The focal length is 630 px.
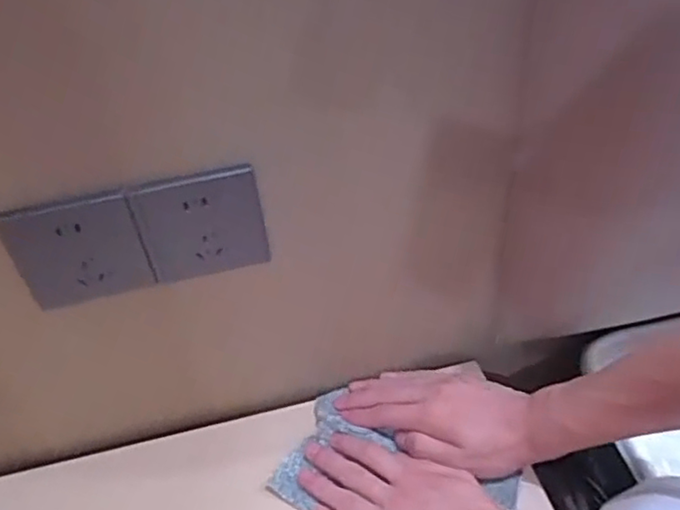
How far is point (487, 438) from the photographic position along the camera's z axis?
514 mm

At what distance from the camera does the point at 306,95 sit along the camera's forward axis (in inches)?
21.24

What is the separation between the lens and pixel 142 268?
0.459 m

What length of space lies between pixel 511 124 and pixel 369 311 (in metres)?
0.239

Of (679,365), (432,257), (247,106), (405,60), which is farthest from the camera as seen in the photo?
(432,257)

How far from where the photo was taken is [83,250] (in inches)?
17.32

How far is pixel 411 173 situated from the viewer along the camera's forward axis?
0.572m

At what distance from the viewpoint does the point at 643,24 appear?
1.332ft

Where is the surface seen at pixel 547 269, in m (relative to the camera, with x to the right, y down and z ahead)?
(0.196, 0.014, 0.596)

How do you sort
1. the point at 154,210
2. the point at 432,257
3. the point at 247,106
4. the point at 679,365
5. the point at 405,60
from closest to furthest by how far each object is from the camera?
the point at 679,365 → the point at 154,210 → the point at 405,60 → the point at 247,106 → the point at 432,257

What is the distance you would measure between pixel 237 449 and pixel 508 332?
28.6 centimetres

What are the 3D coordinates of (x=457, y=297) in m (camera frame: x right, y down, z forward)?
(0.118, 0.042, 0.631)

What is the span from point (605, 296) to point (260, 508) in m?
0.364

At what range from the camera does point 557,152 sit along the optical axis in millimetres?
519

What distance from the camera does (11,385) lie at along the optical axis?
54.3 centimetres

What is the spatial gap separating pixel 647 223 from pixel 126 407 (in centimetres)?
50.1

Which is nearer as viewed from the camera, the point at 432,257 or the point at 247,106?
the point at 247,106

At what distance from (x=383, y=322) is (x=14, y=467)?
37.6 cm

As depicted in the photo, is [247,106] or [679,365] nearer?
[679,365]

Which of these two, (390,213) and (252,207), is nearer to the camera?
(252,207)

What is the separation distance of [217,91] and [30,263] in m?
0.218

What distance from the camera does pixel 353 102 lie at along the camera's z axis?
0.532 m

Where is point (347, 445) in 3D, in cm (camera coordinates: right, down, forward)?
(0.7, 16.6, 55.0)
